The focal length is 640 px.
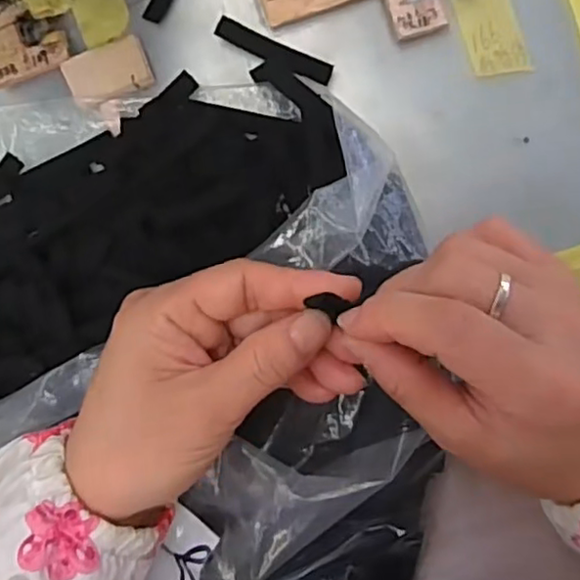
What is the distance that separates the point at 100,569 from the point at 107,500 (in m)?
0.024

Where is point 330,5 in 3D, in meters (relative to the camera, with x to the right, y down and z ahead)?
(0.018, -0.126, 0.278)

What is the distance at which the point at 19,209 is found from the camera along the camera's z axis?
0.285 metres

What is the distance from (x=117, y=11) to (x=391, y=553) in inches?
10.87

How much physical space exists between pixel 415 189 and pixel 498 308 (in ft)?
0.341

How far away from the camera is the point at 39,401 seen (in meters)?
0.261

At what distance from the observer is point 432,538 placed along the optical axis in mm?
307

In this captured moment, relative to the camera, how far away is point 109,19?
0.287 metres

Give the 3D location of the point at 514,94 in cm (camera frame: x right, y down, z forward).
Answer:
(9.7, -8.5, 27.5)

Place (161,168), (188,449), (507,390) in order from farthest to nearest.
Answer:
(161,168)
(188,449)
(507,390)

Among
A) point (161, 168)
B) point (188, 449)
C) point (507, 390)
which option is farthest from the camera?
point (161, 168)

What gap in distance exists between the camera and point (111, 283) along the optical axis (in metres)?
0.263

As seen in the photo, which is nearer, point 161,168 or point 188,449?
point 188,449

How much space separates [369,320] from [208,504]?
0.113m

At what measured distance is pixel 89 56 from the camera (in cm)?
28.1

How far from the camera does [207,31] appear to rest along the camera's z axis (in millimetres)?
284

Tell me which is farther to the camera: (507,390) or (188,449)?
(188,449)

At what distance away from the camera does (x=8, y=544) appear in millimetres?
210

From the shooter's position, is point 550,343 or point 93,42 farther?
point 93,42

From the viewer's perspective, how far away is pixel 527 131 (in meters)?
0.276

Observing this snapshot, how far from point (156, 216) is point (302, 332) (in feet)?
0.293

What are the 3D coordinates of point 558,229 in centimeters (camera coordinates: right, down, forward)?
(11.9, -2.7, 28.3)

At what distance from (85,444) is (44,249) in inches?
3.86
